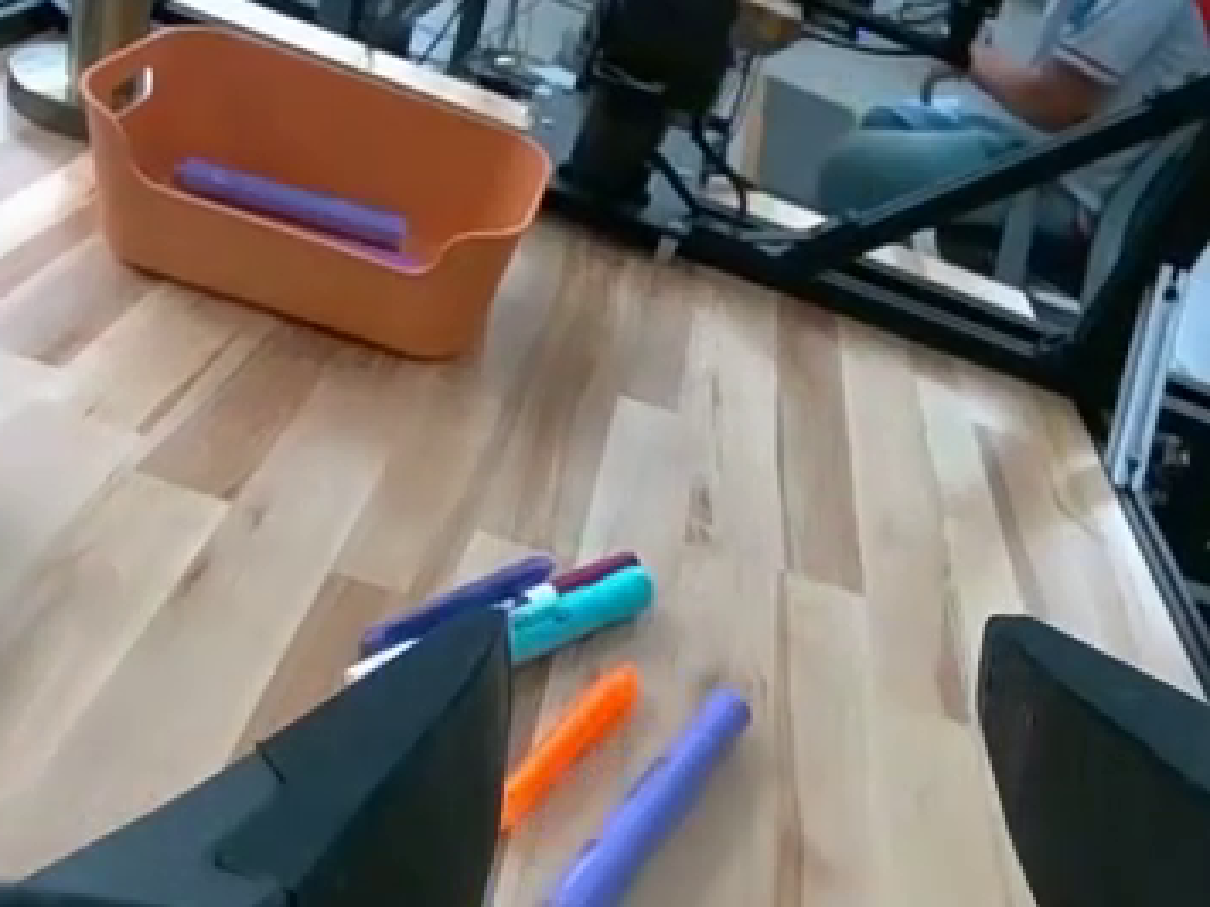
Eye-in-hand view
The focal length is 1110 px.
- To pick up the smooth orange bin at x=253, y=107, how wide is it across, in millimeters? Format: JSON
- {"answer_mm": 188}
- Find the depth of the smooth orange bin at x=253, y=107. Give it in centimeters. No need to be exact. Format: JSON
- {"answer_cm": 59}
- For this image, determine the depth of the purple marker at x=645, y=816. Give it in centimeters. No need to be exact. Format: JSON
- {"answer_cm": 35}
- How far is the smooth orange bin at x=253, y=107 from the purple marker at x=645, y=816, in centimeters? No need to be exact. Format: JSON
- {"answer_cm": 45}
